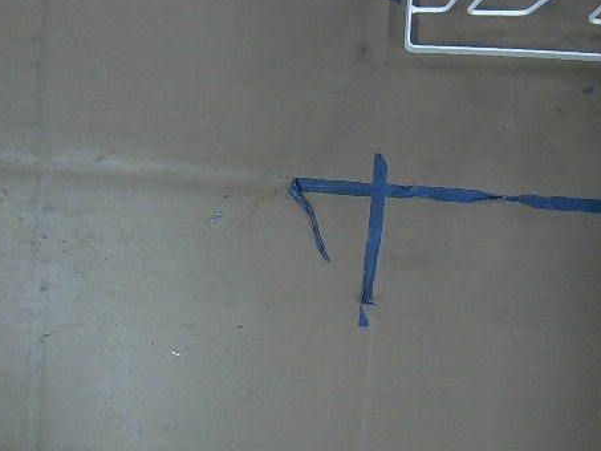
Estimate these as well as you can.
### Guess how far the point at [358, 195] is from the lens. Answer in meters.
The depth is 0.460 m.

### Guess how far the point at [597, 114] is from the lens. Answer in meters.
The depth is 0.456 m.

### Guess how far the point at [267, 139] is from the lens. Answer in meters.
The depth is 0.459 m.

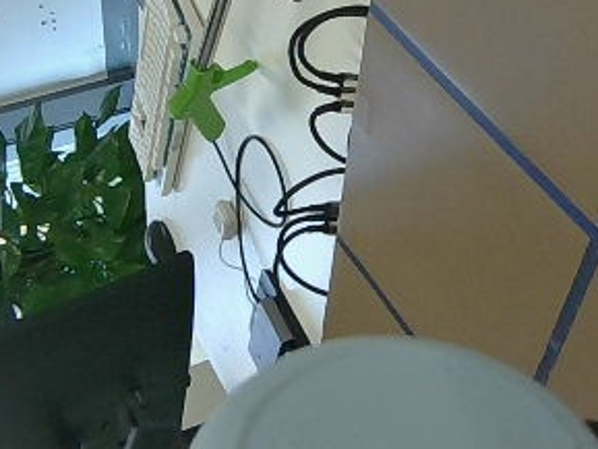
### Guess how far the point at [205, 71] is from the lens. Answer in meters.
The depth is 0.986 m.

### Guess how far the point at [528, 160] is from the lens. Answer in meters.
The depth is 0.562 m.

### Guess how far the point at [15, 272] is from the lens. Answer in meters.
The depth is 3.024 m.

